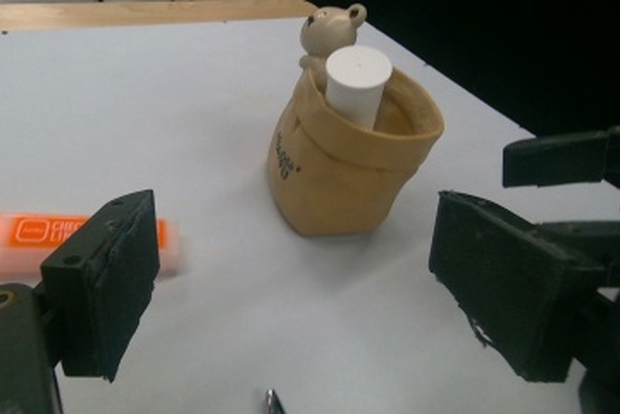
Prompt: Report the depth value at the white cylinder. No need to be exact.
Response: I'd say 15 centimetres.

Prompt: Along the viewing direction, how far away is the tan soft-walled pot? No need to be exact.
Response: Its depth is about 17 centimetres.

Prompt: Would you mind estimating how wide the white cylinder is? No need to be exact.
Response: Somewhere near 2 centimetres.

